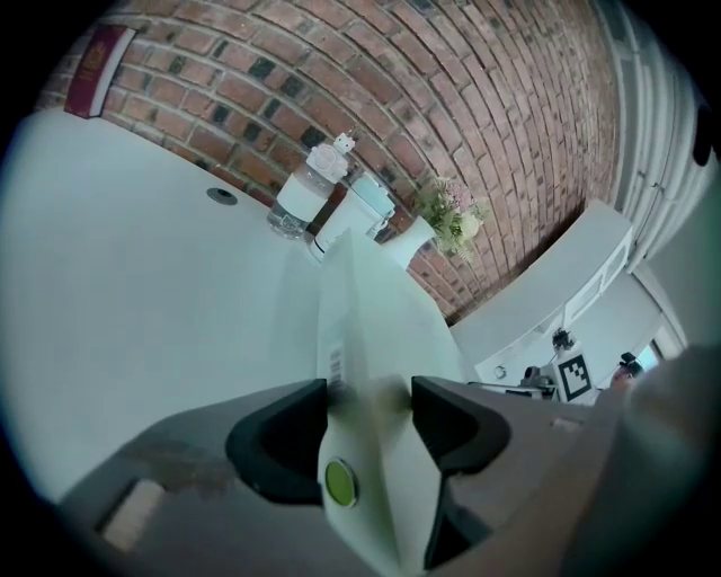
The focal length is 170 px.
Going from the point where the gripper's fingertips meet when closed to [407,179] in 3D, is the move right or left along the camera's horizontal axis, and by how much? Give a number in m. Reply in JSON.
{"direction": "right", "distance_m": 0.092}

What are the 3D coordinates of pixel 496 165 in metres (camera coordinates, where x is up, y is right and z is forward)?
(0.363, 0.374, 0.345)

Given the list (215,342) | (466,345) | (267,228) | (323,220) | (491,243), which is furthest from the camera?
(466,345)

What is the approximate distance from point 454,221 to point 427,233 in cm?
6.4

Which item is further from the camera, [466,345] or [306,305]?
[466,345]

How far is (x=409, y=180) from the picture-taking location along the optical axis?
361 mm

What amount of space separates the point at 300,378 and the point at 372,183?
0.300 metres

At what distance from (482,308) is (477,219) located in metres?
0.632

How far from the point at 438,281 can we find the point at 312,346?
1.927 ft

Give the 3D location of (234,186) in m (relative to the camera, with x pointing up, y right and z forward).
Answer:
(0.225, -0.278, 0.275)

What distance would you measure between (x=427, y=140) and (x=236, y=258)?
441 mm

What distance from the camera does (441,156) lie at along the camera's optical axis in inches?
12.72

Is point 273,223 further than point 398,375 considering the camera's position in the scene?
Yes

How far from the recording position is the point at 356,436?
0.230 feet

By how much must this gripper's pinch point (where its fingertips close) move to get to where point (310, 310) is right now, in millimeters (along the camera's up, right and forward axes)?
(27, -84, 117)

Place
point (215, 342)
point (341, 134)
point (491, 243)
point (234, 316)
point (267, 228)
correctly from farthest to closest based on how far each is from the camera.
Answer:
point (491, 243) → point (267, 228) → point (341, 134) → point (234, 316) → point (215, 342)

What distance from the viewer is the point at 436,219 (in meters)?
0.310

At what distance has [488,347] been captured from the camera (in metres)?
0.649

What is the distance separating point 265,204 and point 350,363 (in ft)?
1.299

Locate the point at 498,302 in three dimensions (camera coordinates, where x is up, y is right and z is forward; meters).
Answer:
(-0.052, 0.636, 0.690)

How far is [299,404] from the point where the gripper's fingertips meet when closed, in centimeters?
6.1

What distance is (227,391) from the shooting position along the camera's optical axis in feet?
0.319

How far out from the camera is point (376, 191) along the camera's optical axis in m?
0.256

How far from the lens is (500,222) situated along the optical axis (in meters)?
0.495

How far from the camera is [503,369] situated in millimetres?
1090

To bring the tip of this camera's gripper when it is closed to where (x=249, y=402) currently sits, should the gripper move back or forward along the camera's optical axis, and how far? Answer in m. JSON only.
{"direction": "back", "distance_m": 0.059}

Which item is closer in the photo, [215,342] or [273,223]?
[215,342]
